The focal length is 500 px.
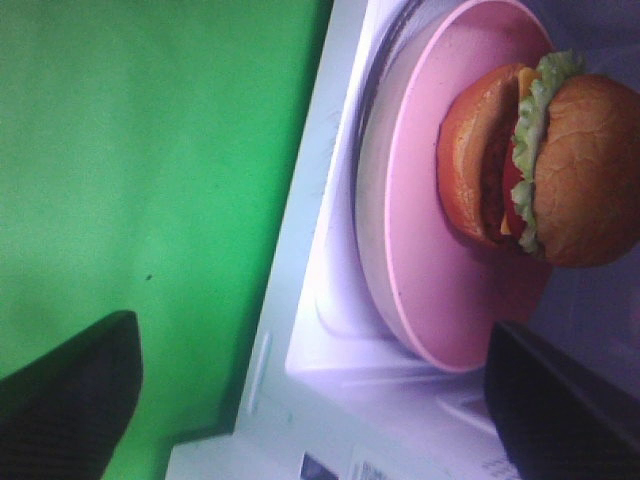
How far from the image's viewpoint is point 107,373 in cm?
9.9

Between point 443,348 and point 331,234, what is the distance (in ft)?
0.303

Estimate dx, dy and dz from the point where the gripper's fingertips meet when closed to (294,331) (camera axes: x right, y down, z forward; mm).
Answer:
(-12, 20, 113)

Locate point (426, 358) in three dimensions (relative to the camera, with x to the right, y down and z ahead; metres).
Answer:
(0.052, 0.067, 0.246)

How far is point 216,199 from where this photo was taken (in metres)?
0.252

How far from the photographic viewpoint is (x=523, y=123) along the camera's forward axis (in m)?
0.239

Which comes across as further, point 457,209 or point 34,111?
point 457,209

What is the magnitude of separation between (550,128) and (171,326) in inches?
7.97

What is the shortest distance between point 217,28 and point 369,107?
8.2 centimetres

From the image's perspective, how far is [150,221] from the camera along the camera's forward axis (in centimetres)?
22.8

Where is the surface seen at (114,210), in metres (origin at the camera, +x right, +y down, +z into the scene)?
(-0.089, -0.005, 0.216)

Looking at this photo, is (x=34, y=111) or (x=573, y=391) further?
(x=34, y=111)

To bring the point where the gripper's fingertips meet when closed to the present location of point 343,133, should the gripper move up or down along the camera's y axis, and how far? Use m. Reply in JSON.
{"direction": "up", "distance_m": 0.074}

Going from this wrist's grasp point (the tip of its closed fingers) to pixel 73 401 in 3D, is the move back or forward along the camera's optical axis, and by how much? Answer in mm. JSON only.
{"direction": "back", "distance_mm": 34}

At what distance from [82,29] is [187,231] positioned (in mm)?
96

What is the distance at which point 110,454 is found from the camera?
104 millimetres

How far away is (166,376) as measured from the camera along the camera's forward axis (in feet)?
0.777

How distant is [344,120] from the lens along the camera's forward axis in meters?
0.239

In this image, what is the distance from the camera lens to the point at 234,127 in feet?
0.837

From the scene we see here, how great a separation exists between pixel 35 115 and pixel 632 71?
0.379m

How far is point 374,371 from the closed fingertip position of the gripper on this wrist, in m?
0.157

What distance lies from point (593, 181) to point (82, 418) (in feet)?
0.743

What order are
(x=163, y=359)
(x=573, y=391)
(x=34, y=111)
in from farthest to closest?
(x=163, y=359)
(x=34, y=111)
(x=573, y=391)

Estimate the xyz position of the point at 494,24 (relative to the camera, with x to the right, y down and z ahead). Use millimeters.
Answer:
(95, -108, 277)

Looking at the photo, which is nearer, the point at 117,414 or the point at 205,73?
the point at 117,414

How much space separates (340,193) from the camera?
242 mm

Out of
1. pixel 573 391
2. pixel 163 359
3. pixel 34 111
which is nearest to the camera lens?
pixel 573 391
